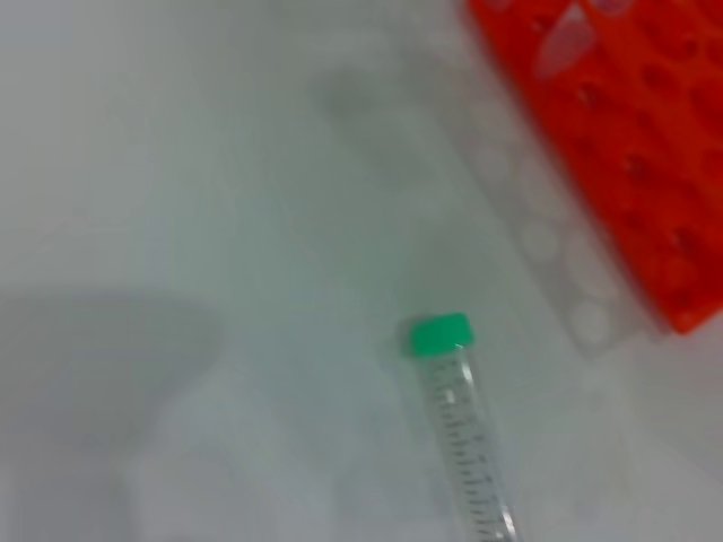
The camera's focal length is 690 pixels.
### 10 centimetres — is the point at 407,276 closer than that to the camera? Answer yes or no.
No.

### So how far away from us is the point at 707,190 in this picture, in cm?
About 23.3 centimetres.

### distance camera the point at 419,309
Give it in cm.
About 24.4 centimetres.

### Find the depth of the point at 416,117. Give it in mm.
About 270 millimetres.

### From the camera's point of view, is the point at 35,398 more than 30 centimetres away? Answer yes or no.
No.

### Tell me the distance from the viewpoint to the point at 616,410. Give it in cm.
About 25.6 centimetres.

